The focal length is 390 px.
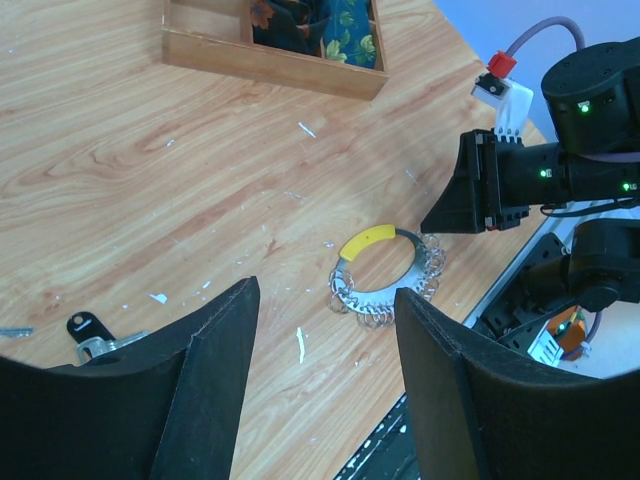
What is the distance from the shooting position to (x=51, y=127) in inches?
14.07

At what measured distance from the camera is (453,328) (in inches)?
3.89

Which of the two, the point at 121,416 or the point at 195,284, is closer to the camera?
the point at 121,416

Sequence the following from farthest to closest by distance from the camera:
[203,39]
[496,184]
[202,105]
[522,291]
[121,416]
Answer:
1. [522,291]
2. [202,105]
3. [203,39]
4. [496,184]
5. [121,416]

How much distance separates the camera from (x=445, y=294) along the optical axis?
0.466m

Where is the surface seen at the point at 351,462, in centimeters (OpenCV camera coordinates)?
(2.4, 20.5, 36.3)

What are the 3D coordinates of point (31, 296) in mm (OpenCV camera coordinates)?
(-237, 43, 310)

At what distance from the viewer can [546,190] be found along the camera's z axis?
350 mm

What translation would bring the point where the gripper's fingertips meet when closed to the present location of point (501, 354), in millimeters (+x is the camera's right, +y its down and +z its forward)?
(38, 5, -66)

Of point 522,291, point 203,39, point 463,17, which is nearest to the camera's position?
point 203,39

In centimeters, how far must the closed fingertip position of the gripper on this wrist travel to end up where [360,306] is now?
27.4

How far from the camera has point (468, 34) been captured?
2.264ft

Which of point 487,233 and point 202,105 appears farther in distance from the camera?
point 487,233

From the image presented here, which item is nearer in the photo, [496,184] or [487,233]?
[496,184]

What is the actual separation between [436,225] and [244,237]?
0.687ft

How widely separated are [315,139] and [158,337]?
40.6 cm

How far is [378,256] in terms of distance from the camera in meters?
0.448

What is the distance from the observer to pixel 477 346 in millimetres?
88

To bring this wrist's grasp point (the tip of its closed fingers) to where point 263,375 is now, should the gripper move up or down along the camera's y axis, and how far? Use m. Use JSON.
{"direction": "down", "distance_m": 0.103}

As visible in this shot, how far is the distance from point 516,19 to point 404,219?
427 millimetres

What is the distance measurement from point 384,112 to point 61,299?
425mm

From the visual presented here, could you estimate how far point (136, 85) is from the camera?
403 millimetres

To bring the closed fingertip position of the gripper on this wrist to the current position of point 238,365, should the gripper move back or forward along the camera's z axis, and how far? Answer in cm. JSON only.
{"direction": "back", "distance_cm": 3.0}

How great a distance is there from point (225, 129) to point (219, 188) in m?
0.072

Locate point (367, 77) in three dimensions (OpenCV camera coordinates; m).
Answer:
(0.051, -0.204, 0.477)

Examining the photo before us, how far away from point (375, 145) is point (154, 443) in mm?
472

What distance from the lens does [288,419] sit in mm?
354
